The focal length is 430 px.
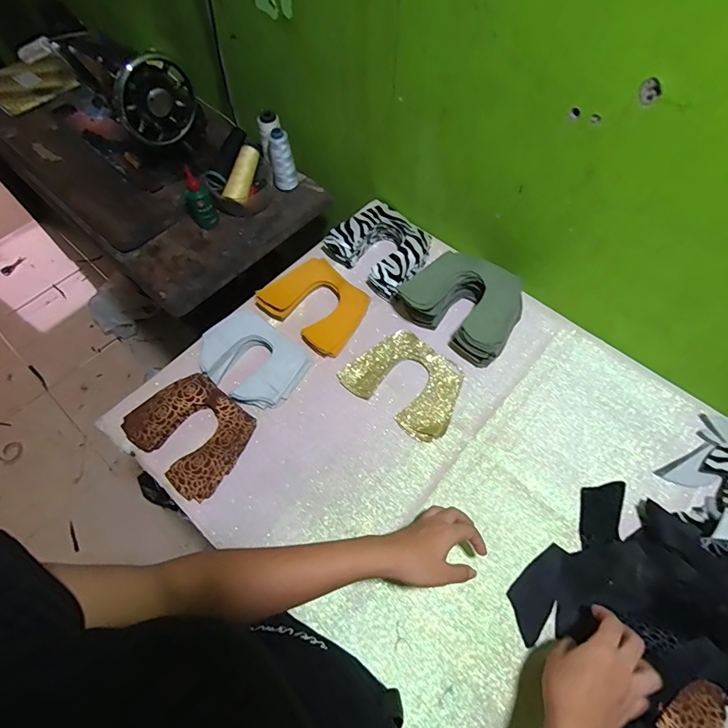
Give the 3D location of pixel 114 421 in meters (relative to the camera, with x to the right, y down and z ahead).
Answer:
(-0.362, 0.083, 0.625)

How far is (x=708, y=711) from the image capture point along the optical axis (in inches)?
16.98

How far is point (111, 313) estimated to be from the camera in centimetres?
156.9

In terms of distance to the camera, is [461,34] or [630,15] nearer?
[630,15]

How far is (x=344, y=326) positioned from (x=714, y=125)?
498 mm

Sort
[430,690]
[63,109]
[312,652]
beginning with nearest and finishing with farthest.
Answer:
[312,652]
[430,690]
[63,109]

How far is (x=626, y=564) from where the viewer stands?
0.501 meters

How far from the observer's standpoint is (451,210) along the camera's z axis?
29.63 inches

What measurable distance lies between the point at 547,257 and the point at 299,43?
1.894 ft

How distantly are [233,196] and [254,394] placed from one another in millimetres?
403

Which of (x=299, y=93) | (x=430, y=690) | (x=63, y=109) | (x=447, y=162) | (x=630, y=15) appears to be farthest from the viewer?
(x=63, y=109)

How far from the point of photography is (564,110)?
0.502 m

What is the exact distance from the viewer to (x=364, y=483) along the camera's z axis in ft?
1.932

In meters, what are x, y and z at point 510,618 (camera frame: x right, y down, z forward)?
(0.173, 0.300, 0.506)

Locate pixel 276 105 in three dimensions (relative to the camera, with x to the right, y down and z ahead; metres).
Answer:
(-0.179, -0.530, 0.880)

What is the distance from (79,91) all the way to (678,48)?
120.7 cm

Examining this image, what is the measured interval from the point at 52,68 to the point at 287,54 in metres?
0.666

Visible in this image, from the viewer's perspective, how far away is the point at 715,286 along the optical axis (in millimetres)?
508

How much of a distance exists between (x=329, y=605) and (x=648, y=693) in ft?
1.082

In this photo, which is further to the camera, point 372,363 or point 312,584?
point 372,363

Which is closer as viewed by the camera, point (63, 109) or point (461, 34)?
point (461, 34)

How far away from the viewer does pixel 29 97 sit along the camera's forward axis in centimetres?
104.4

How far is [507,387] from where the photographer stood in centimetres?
65.1
